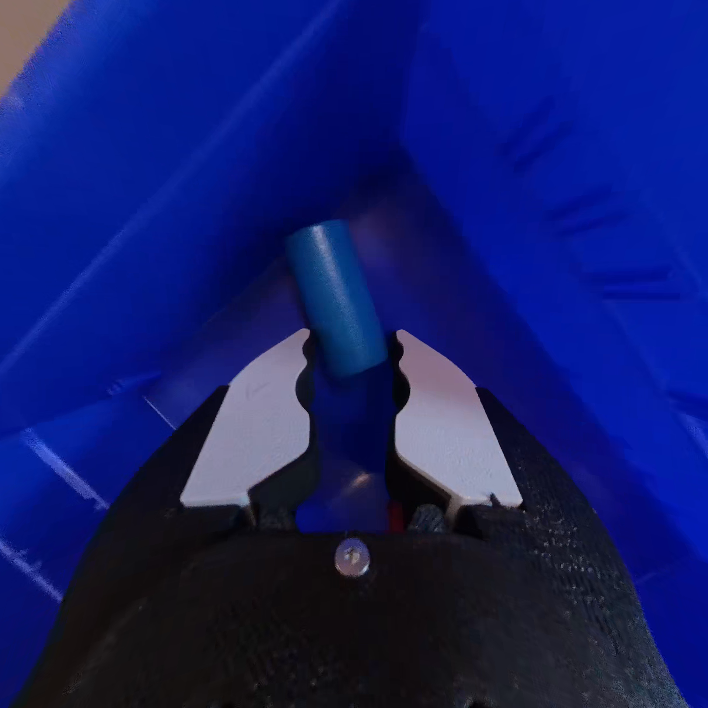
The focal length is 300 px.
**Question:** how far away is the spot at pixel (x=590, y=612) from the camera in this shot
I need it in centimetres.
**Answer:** That's 4.7 centimetres.

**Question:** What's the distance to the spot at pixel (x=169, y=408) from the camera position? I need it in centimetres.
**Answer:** Estimated at 16.7 centimetres.

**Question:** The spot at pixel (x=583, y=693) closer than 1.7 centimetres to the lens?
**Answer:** no

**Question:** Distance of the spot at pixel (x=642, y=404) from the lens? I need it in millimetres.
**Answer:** Looks like 111 millimetres.

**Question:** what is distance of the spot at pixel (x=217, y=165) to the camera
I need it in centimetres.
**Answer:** Estimated at 7.5 centimetres.

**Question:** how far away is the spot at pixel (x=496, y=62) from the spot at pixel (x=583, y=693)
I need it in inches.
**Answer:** roughly 4.6 inches

